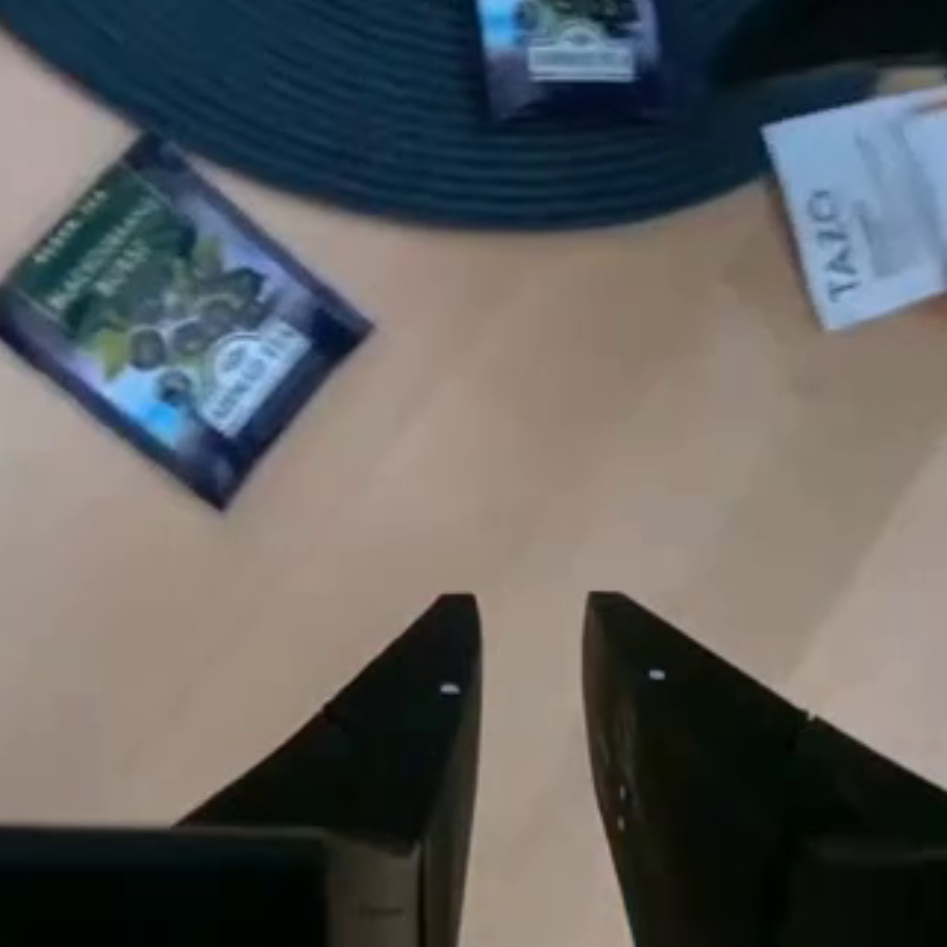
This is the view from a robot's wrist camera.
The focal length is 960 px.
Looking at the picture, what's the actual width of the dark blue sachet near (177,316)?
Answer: 7.5 cm
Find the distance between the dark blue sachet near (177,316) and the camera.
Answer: 23.9 cm
